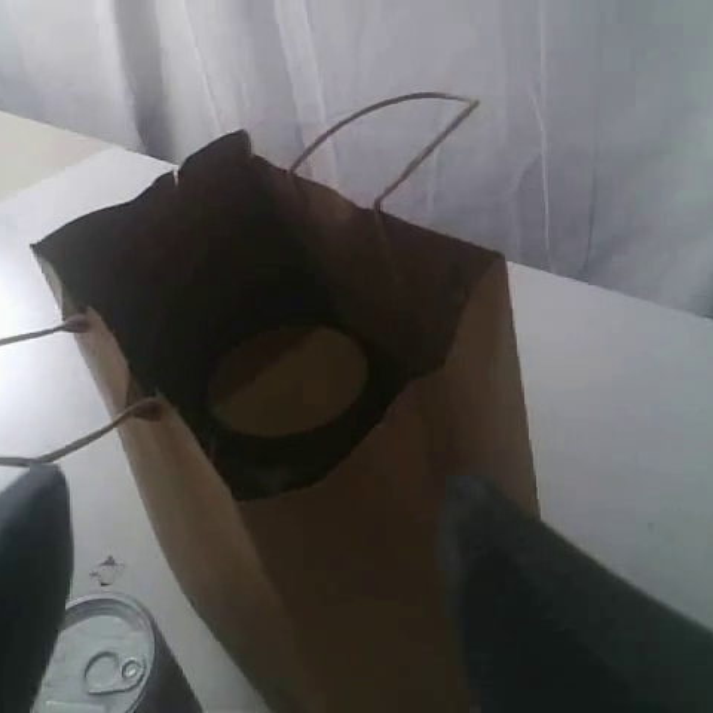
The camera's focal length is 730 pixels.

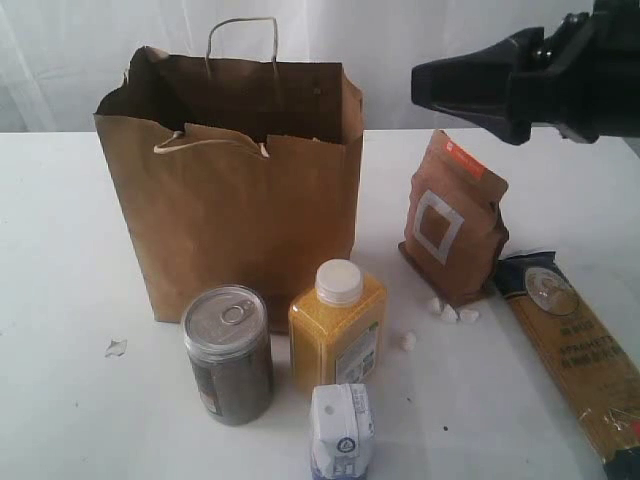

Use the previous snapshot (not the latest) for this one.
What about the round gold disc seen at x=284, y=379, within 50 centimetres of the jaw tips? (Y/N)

Y.

